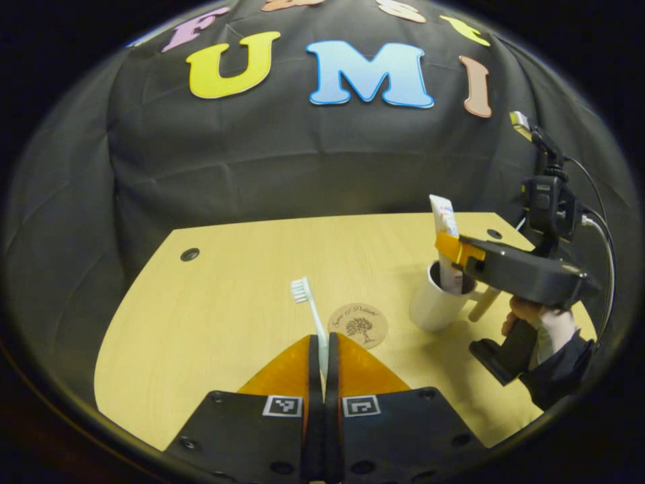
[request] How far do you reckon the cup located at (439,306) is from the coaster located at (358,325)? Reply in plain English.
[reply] 0.131 m or so.
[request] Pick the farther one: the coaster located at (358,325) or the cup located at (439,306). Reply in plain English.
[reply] That would be the coaster.
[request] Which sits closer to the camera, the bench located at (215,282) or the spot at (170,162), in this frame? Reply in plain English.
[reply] The bench located at (215,282) is nearer.
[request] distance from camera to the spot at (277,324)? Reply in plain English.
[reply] Its depth is about 0.322 m.
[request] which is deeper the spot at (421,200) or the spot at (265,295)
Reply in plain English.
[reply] The spot at (421,200), I'd say.
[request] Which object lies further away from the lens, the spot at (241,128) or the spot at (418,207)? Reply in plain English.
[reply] The spot at (418,207).
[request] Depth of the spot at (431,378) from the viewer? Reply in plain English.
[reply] Estimated at 0.220 m.
